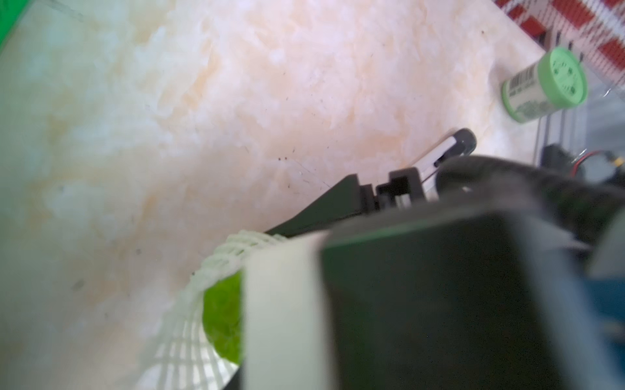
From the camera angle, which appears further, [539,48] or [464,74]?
[539,48]

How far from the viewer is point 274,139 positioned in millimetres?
189

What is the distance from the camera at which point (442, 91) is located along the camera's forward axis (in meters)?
0.259

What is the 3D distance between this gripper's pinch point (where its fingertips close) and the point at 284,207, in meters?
0.099

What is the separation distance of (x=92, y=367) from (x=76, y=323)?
0.027 m

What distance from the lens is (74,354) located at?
0.429 ft

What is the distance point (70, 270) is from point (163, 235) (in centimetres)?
5.2

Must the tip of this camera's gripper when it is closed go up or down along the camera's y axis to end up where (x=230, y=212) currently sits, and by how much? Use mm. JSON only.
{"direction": "up", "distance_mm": 36}

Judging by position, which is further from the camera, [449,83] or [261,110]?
[449,83]

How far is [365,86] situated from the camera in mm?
226

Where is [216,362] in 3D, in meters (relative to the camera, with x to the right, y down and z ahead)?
(-0.068, 0.109, 0.150)

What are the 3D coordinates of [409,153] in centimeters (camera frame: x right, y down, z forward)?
(9.8, -3.8, 23.0)

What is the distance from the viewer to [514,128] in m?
0.288

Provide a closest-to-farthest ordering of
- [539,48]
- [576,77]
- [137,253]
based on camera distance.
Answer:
1. [137,253]
2. [576,77]
3. [539,48]

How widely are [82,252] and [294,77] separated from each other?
0.198 meters

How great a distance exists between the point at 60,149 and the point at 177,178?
0.070 metres

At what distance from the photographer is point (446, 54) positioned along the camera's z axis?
0.272 m

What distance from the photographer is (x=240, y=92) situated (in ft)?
0.611

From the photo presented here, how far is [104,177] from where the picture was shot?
149mm

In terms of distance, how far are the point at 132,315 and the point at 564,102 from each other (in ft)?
1.475

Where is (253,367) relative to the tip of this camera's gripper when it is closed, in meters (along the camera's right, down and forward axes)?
(-0.008, -0.029, -0.067)

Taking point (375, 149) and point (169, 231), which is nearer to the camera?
point (169, 231)

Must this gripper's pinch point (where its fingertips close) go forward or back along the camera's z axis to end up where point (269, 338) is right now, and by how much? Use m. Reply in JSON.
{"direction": "back", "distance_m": 0.067}

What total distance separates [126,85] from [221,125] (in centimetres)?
6.9

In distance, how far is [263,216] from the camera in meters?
0.176

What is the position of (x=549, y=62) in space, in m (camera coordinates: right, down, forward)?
(0.262, -0.138, 0.246)

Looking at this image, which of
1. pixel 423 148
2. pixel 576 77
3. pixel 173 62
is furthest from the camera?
pixel 576 77
